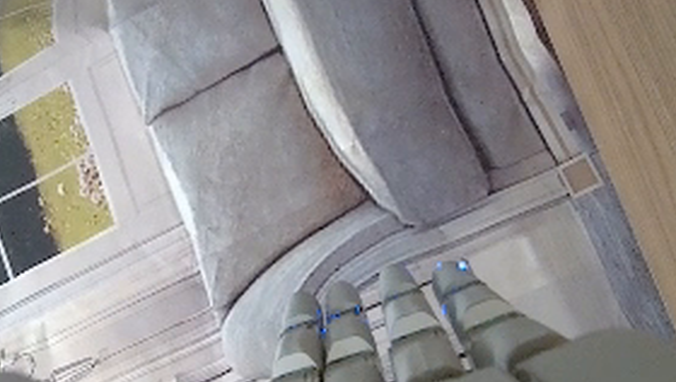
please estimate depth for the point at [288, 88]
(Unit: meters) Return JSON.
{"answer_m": 0.519}
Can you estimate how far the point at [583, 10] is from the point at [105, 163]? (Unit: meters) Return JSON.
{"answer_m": 0.426}
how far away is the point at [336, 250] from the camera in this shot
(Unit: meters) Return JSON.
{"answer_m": 0.472}
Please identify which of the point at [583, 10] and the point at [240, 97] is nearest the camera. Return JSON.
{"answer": "point at [583, 10]"}
